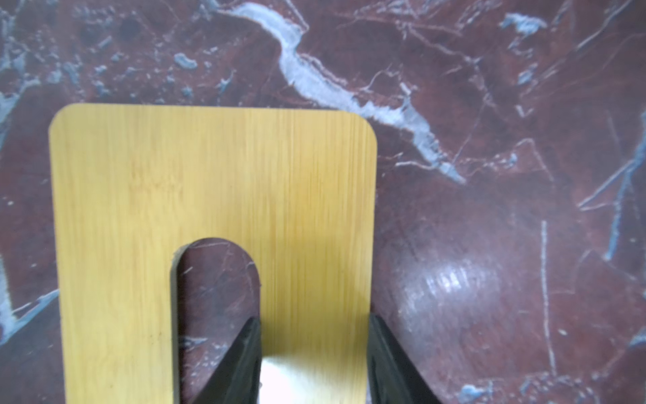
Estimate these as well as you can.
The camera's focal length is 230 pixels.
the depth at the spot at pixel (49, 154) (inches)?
3.8 in
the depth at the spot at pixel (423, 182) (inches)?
3.6 in
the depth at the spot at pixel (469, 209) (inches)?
3.6 in
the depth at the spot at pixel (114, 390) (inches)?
3.8 in
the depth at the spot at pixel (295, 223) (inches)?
3.5 in
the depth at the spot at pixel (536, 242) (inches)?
3.6 in
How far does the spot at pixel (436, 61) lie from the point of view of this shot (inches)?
3.5 in
